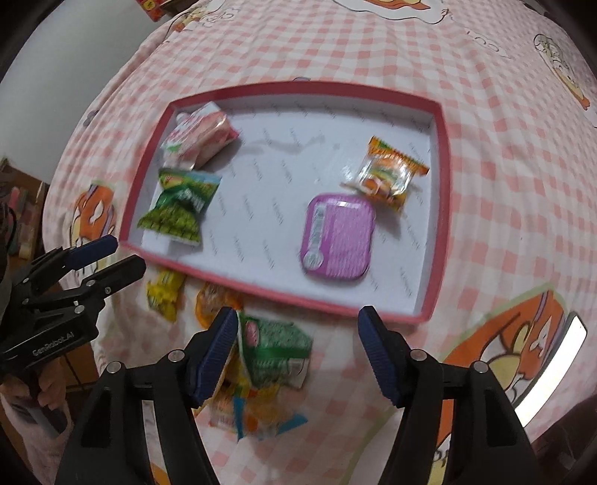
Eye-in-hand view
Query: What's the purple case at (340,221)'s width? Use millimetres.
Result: 46 millimetres
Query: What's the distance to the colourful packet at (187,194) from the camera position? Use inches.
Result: 6.6 inches
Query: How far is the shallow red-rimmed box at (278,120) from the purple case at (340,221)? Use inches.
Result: 4.7 inches
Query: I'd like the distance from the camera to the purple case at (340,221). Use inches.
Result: 6.0 inches
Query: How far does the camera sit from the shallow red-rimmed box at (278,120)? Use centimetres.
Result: 19.1 centimetres
